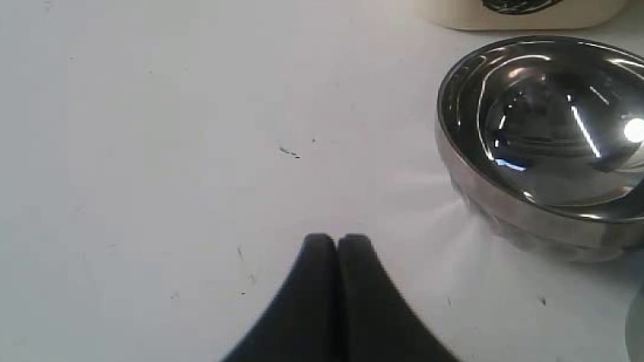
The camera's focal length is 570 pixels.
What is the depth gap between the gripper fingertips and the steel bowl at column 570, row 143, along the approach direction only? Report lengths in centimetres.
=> 14.1 centimetres
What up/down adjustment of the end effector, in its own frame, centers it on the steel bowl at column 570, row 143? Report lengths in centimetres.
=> Down 2.9 centimetres
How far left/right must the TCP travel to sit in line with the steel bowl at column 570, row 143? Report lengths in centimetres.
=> Right 10.8 centimetres
